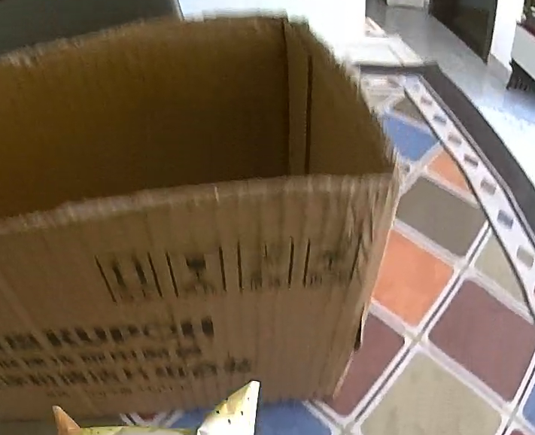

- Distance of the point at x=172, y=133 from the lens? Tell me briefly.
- The camera is 27.3 centimetres from the point at x=172, y=133.
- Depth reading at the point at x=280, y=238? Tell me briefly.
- Depth: 14.3 centimetres.
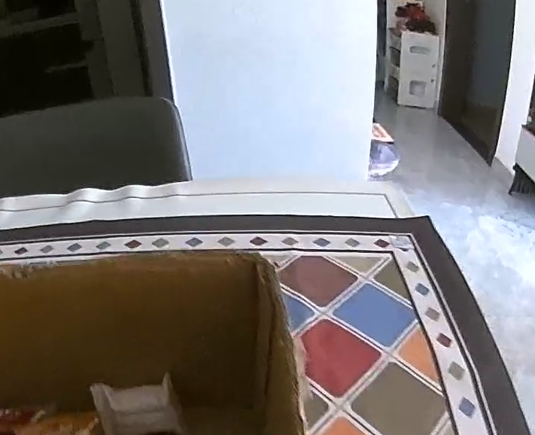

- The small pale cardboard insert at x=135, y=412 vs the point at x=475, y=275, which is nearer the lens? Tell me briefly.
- It's the small pale cardboard insert at x=135, y=412.
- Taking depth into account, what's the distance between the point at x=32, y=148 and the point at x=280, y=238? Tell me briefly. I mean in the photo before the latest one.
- About 19.3 centimetres, straight-line.
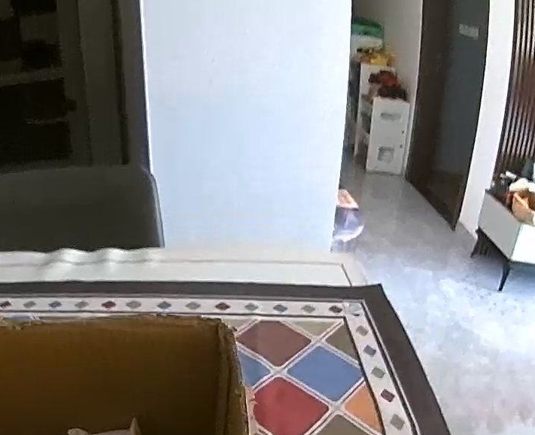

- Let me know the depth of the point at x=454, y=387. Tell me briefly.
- 152.4 centimetres or so.
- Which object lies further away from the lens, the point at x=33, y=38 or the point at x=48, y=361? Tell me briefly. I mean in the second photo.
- The point at x=33, y=38.
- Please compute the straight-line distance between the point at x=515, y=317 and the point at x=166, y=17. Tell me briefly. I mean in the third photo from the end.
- About 57.9 centimetres, straight-line.
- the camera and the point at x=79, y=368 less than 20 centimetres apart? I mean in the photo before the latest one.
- no
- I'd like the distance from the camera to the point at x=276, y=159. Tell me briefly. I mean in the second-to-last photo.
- About 148.4 centimetres.
